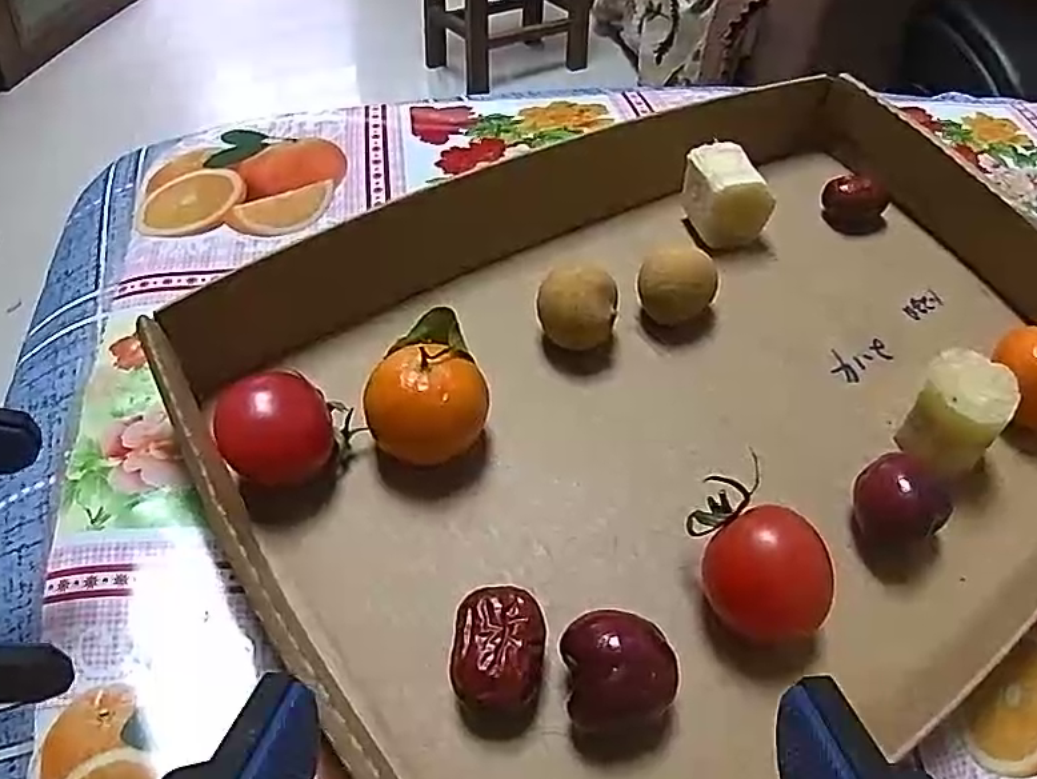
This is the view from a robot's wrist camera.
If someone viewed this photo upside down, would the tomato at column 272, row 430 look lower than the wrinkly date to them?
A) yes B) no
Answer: A
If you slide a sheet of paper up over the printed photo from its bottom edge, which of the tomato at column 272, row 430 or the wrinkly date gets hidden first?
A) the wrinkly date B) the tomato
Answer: A
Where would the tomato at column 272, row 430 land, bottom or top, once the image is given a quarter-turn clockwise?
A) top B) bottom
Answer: A
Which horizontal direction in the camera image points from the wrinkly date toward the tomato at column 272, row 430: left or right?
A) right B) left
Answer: B
